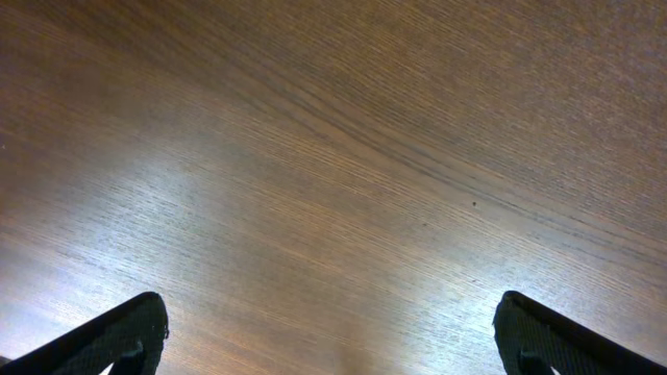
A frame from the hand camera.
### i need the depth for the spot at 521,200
9.6 inches

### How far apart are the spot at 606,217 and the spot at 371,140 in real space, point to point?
7.1 inches

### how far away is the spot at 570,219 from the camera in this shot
9.7 inches

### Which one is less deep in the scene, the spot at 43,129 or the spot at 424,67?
the spot at 424,67

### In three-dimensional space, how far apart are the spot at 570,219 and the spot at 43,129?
15.9 inches

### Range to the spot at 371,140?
9.3 inches

